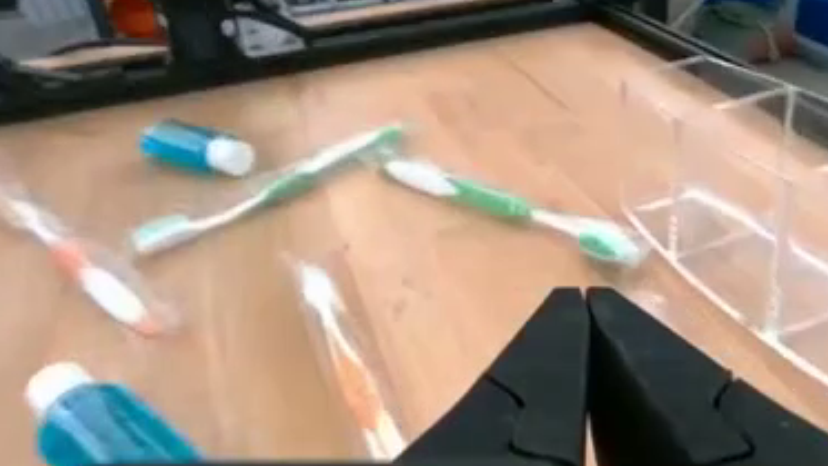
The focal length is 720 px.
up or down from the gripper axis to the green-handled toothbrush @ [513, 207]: down
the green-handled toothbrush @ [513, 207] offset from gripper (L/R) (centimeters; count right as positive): -1.0
